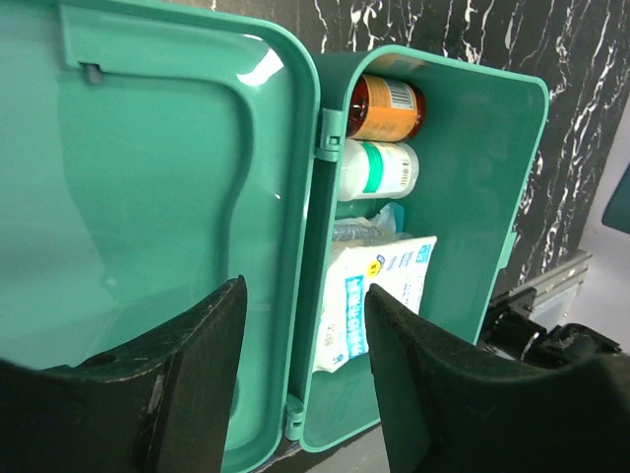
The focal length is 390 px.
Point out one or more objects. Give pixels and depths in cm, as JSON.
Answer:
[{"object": "white bottle", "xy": [384, 169], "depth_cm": 27.9}, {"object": "orange-brown bottle", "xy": [388, 106], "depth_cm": 26.2}, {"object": "white-and-blue packet", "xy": [394, 272], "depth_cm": 27.8}]

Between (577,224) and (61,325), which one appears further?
(577,224)

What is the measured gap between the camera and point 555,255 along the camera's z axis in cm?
64.0

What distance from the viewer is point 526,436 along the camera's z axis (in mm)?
42

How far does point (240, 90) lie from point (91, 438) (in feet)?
0.417

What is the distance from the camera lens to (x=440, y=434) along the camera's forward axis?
6.1 centimetres

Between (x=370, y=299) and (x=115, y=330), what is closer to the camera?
(x=370, y=299)

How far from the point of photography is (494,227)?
0.873 ft

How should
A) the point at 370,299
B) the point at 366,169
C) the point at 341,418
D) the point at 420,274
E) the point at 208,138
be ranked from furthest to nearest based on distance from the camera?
the point at 420,274 → the point at 366,169 → the point at 341,418 → the point at 208,138 → the point at 370,299

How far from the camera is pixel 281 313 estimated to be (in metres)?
0.185

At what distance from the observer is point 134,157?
0.497 ft

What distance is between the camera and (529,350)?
1.740 feet

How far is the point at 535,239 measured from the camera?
1.885 feet

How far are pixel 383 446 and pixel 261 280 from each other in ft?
0.309

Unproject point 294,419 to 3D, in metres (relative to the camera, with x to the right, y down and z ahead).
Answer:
(-0.007, 0.092, 0.196)

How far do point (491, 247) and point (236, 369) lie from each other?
0.214m

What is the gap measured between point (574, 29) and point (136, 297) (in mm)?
529

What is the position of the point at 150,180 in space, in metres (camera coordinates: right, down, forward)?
(-0.064, -0.024, 0.157)
